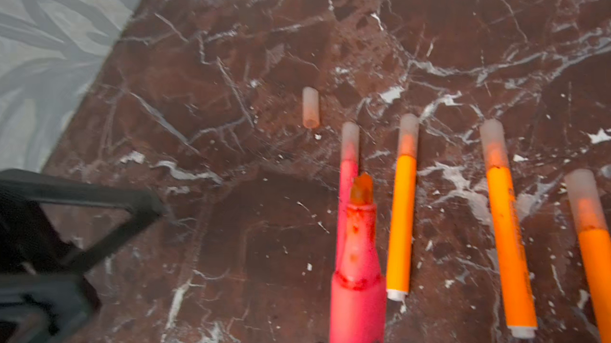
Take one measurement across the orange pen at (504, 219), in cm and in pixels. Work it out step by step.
True span: about 13.3 cm
Edge pixels: (488, 120), (524, 338)
Span in pixels = sqrt((524 - 488)^2 + (338 - 120)^2) = 221 px
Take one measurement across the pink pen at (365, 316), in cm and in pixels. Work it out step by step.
True span: about 1.4 cm
Edge pixels: (330, 315), (385, 317)
Span in pixels = sqrt((385 - 330)^2 + (317 - 315)^2) = 55 px
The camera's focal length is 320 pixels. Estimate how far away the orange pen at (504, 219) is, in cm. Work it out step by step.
Depth = focal length * true span / span in pixels = 320 * 13.3 / 221 = 19.3 cm
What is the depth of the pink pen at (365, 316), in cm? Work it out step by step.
Depth = focal length * true span / span in pixels = 320 * 1.4 / 55 = 8.1 cm
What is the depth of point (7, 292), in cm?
10.2
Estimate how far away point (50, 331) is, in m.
0.110
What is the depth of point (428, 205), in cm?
24.2
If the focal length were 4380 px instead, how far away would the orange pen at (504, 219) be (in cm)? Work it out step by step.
Depth = focal length * true span / span in pixels = 4380 * 13.3 / 221 = 263.6 cm
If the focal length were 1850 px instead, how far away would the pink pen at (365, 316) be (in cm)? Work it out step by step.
Depth = focal length * true span / span in pixels = 1850 * 1.4 / 55 = 47.1 cm
